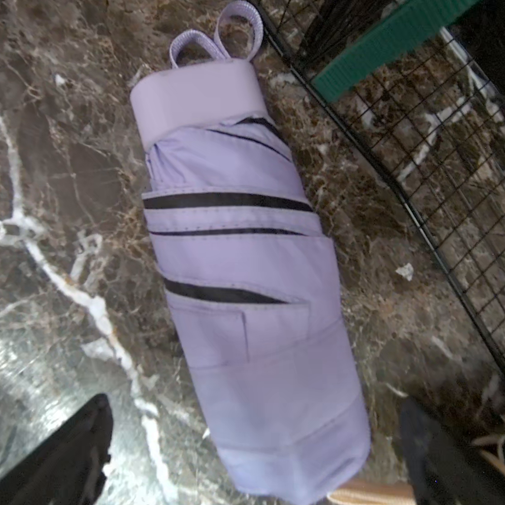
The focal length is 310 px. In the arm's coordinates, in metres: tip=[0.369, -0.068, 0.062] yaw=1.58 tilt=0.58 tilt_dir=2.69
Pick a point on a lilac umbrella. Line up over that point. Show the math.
Lilac umbrella: pixel (244, 253)
Where the gripper would land: (247, 398)
Error right in the image ~ -0.001 m
Error up in the image ~ 0.046 m
Image right, in the arm's axes = (cos(yaw), sin(yaw)) = (cos(1.58), sin(1.58)) = (-0.009, 1.000)
Image up, in the arm's axes = (-sin(yaw), cos(yaw)) = (-1.000, -0.009)
Move = error right * image right + error up * image up = -0.001 * (-0.009, 1.000) + 0.046 * (-1.000, -0.009) = (-0.046, -0.001) m
New position = tip + move = (0.369, -0.068) + (-0.046, -0.001) = (0.323, -0.069) m
Length of the move = sqrt((-0.046)**2 + (-0.001)**2) = 0.046 m
Lined up before moving (within 0.02 m)? 0.046 >= 0.02, so no
